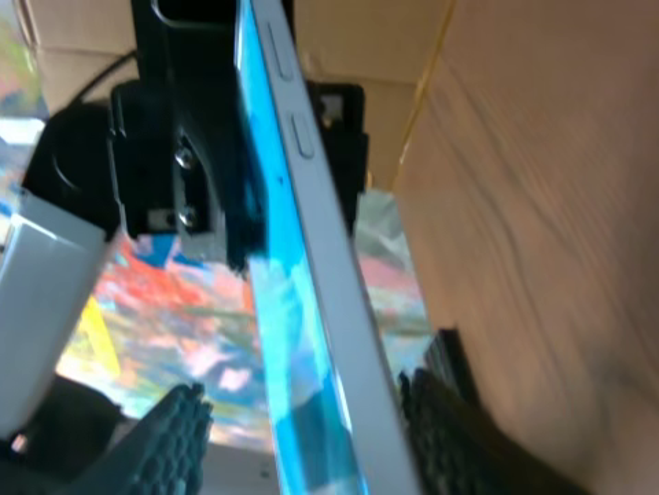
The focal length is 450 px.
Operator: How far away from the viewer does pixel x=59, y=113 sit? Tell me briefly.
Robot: Roughly 217 mm.
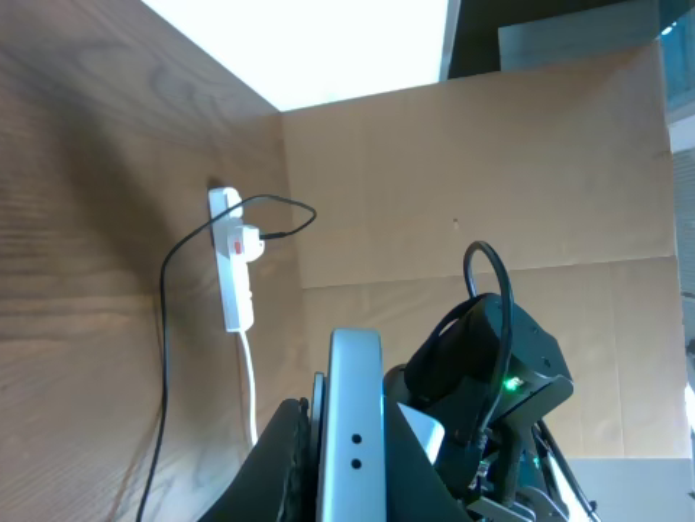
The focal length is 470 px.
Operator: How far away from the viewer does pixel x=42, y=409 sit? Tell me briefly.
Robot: Roughly 340 mm.
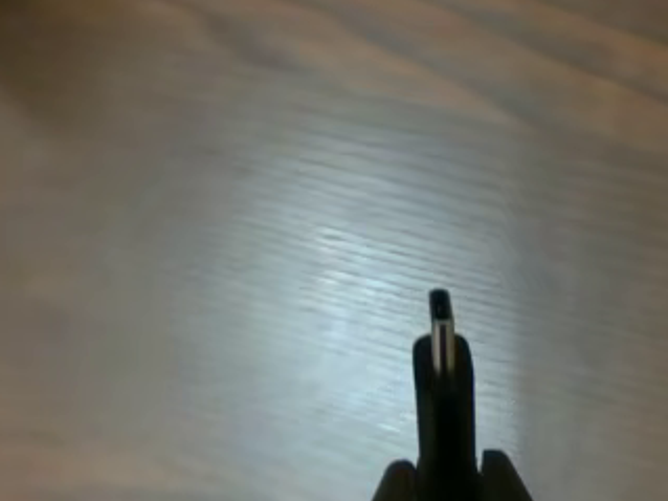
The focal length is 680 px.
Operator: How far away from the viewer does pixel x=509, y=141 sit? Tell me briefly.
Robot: Roughly 204 mm.
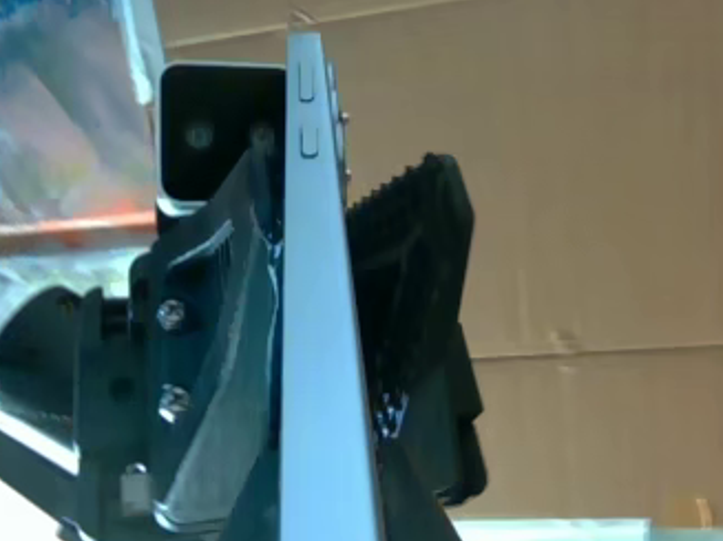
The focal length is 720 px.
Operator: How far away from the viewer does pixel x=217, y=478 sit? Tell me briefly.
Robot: Roughly 143 mm.
